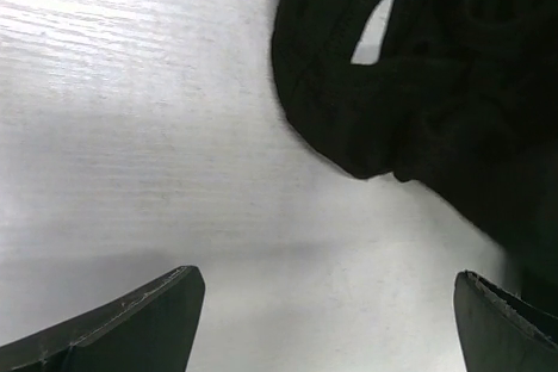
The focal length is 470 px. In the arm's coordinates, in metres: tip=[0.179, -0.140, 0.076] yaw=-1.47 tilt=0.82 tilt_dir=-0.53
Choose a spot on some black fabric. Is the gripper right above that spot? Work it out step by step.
Black fabric: at (483, 88)
Spot straight below the gripper: (254, 233)
Offset right in the picture: about 0.098 m
Offset up in the picture: about 0.061 m
Picture right, in the arm's axes = (cos(yaw), sin(yaw)) = (cos(-1.47), sin(-1.47)) = (0.101, -0.995)
Picture up, in the arm's axes = (-sin(yaw), cos(yaw)) = (0.995, 0.101)
Move = offset right * picture right + offset up * picture up = 0.098 * (0.101, -0.995) + 0.061 * (0.995, 0.101) = (0.071, -0.091) m
Goal = tip + move = (0.179, -0.140) + (0.071, -0.091) = (0.250, -0.231) m
Distance to move = sqrt(0.071^2 + (-0.091)^2) = 0.115 m
Lined up (within 0.02 m)? 0.115 >= 0.02, so no
